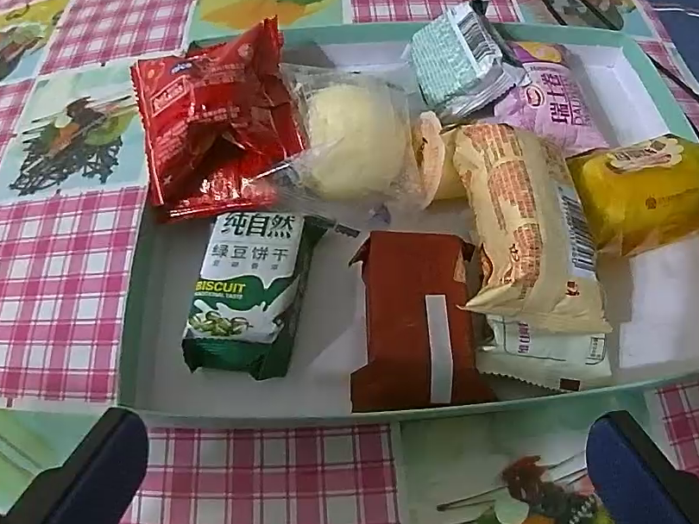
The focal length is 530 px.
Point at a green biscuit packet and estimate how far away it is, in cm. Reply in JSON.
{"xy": [249, 289], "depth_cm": 21.0}
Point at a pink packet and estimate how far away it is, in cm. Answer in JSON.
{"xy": [547, 106], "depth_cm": 24.8}
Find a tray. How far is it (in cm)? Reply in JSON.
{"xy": [686, 308], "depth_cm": 22.7}
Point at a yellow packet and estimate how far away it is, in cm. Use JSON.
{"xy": [657, 191], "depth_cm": 21.1}
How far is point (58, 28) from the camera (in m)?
0.36
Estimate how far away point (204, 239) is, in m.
0.25
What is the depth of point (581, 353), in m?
0.20
